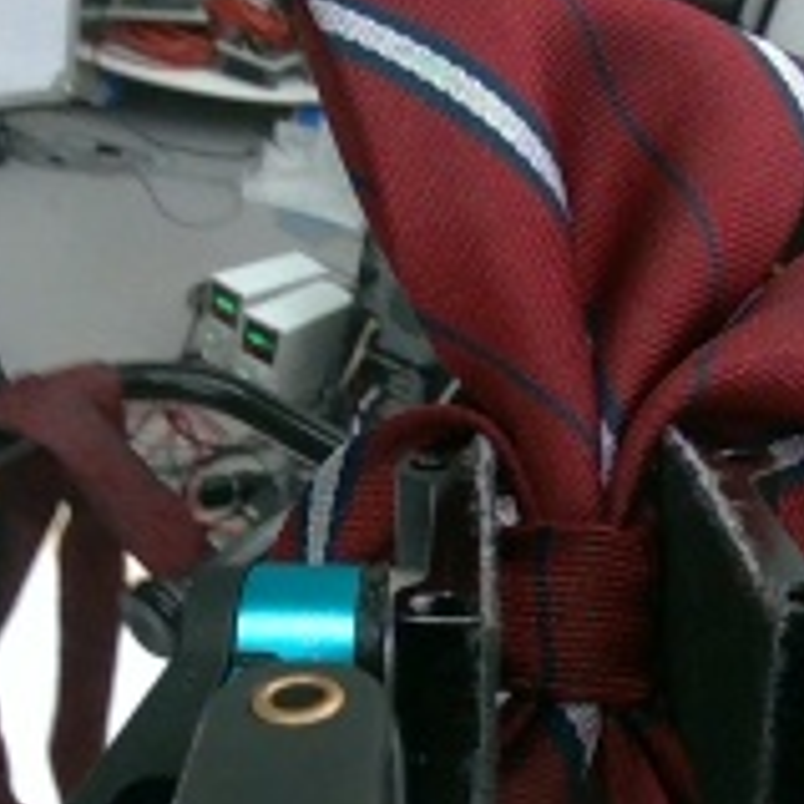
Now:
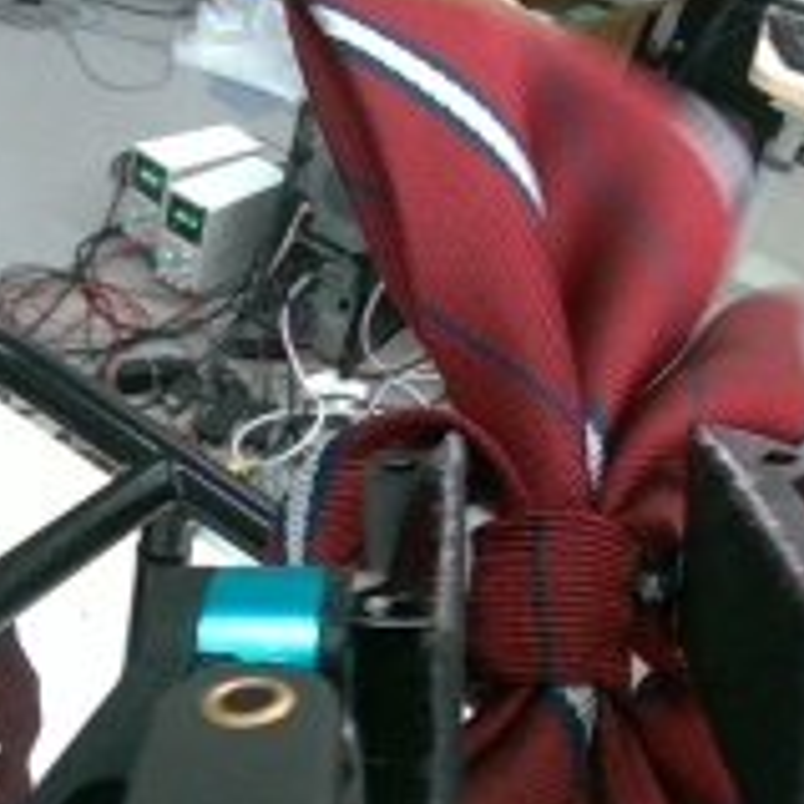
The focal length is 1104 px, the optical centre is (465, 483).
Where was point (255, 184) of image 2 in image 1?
[324, 306]
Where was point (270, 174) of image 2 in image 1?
[338, 296]
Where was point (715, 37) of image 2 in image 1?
hidden
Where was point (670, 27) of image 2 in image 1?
hidden
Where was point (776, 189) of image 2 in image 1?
out of view
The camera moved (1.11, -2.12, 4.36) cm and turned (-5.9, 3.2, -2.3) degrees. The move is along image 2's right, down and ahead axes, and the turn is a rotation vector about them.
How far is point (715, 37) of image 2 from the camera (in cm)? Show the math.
Match in image 1: hidden, so can't triangulate
Estimated depth ~ 239.1 cm
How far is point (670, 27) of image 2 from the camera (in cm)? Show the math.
Match in image 1: hidden, so can't triangulate
Estimated depth ~ 247.8 cm
